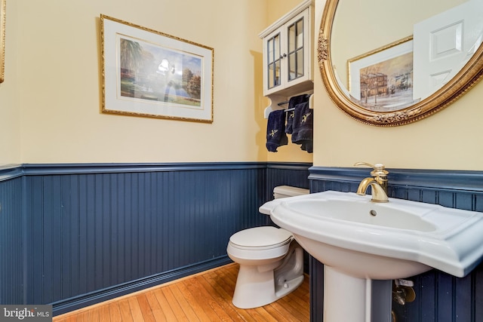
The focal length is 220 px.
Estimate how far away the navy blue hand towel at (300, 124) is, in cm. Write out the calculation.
Edge pixels: (307, 101), (307, 152)
Real span ≈ 33.5 cm
Span in pixels = 152 - 101 = 51 px
Depth = focal length × real span / span in pixels = 220 × 33.5 / 51 = 144.5 cm
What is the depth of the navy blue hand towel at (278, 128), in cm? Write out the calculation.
Edge pixels: (276, 110), (276, 152)
Real span ≈ 33.2 cm
Span in pixels = 152 - 110 = 42 px
Depth = focal length × real span / span in pixels = 220 × 33.2 / 42 = 173.9 cm
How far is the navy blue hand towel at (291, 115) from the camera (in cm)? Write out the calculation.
Edge pixels: (306, 94), (286, 133)
Real span ≈ 31.9 cm
Span in pixels = √((306 - 286)² + (133 - 94)²) = 44 px
Depth = focal length × real span / span in pixels = 220 × 31.9 / 44 = 159.5 cm
